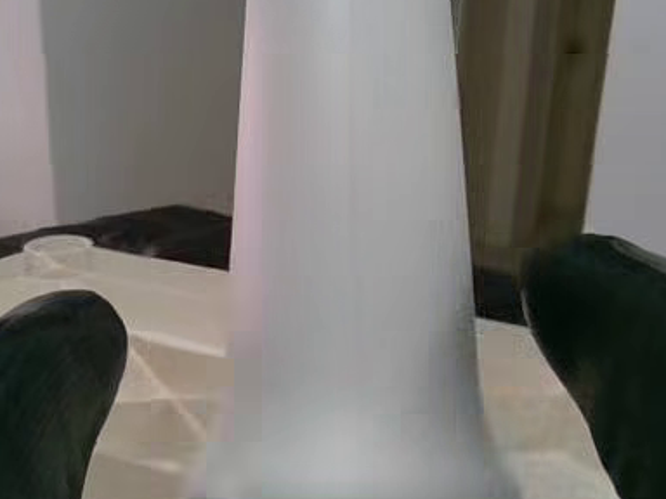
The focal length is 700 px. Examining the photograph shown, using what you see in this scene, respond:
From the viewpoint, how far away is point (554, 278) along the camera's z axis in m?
0.093

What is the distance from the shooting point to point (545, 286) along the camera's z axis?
0.309 ft

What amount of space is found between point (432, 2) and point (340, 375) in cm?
6.2

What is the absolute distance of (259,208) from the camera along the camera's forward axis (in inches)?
4.06

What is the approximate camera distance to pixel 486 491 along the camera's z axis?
0.087 m

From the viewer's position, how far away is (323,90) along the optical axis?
4.15 inches

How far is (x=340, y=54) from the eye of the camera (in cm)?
10.6

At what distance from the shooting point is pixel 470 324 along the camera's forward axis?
4.08 inches

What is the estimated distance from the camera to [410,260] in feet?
0.321

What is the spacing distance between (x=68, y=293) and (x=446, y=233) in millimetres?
54

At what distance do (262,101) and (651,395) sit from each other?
2.62 inches

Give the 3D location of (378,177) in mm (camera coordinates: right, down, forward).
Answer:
(6, -10, 102)

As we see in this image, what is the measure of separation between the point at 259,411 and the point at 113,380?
1.9 cm

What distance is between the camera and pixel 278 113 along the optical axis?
107 mm

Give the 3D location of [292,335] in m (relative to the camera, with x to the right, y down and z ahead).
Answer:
(-0.006, 0.011, 0.094)

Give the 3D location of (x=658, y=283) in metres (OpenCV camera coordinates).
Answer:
(0.036, 0.004, 0.082)

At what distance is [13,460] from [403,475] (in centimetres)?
4.5
